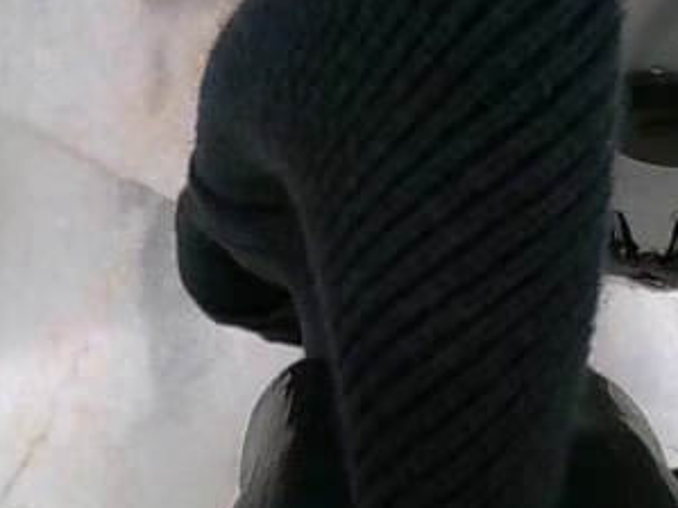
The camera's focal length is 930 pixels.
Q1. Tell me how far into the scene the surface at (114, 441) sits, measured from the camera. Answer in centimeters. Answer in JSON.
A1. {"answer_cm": 79.7}

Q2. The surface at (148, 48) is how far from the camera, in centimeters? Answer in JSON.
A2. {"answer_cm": 86.1}

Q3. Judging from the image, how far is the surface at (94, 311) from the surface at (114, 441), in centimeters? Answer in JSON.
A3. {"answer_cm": 11.5}

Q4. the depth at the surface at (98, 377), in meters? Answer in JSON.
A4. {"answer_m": 0.808}

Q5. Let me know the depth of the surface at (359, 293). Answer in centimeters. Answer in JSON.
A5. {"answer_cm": 6.2}

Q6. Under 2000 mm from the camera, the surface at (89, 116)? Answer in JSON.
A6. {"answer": true}

